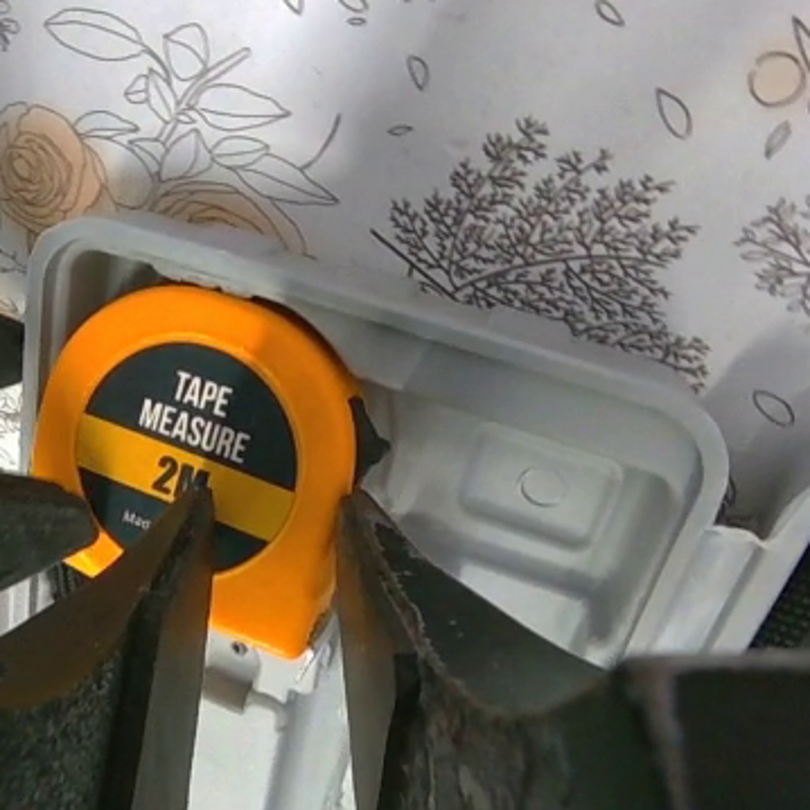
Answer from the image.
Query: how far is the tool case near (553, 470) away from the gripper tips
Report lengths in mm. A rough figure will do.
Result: 50
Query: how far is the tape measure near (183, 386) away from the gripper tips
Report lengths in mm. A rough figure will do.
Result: 25
